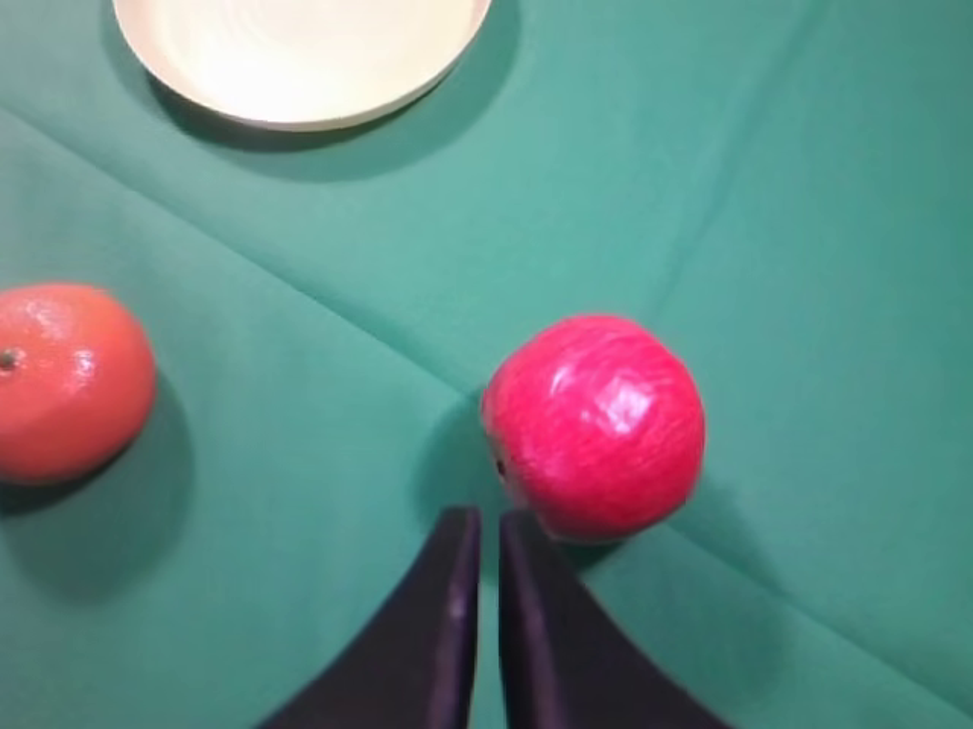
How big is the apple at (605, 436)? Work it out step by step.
Physical size ≈ 6.9 cm
Endpoints: (534, 339), (664, 517)
Size in pixels = sqrt((664 - 534)^2 + (517 - 339)^2) = 220 px
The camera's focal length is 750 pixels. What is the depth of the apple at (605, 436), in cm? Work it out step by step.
Depth = focal length * physical size / size in pixels = 750 * 6.9 / 220 = 23.5 cm
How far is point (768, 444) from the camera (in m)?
0.296
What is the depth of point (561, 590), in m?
0.091
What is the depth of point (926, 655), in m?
0.273
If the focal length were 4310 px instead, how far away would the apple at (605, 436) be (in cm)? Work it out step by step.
Depth = focal length * physical size / size in pixels = 4310 * 6.9 / 220 = 135.2 cm
